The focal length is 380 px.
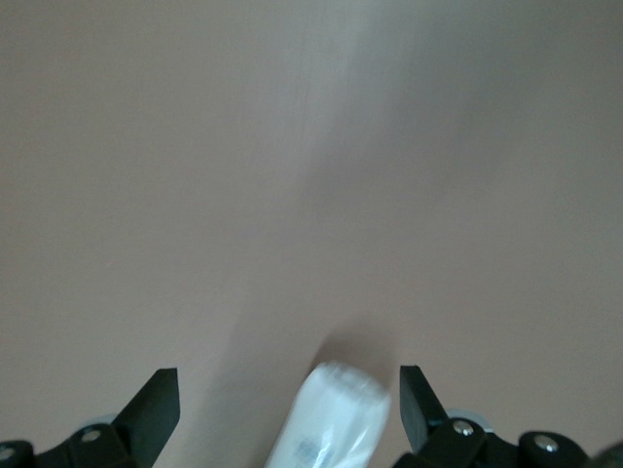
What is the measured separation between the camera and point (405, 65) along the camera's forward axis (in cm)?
34.9

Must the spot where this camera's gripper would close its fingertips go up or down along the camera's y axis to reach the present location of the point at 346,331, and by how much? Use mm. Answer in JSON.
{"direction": "down", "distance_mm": 30}

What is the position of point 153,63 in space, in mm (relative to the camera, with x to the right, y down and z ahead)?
(-147, -158, 343)

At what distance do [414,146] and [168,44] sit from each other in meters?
0.245

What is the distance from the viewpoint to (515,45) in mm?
351

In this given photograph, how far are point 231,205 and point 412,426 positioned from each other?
0.860ft

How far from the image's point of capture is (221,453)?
1.174 ft

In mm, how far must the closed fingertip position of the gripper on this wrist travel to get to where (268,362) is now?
203

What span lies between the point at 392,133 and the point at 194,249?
21.4cm

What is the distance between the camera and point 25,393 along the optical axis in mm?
352

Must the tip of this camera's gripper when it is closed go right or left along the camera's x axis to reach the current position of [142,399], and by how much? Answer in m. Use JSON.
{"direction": "left", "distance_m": 0.046}

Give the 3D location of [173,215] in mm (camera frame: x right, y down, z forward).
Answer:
(-129, -18, 348)

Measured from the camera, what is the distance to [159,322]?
0.351 metres

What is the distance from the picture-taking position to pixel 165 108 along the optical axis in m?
0.345

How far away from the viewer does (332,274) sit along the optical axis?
353 mm

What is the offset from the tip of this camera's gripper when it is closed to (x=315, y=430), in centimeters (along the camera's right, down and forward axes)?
(1.3, 10.1, 14.6)

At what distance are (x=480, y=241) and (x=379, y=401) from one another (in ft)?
0.572

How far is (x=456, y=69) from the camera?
1.149ft

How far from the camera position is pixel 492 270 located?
35.8 centimetres

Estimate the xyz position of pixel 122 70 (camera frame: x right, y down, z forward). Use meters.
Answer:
(-0.176, -0.151, 0.343)

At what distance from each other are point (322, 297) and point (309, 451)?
12.9cm

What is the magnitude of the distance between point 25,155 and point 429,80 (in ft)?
1.247
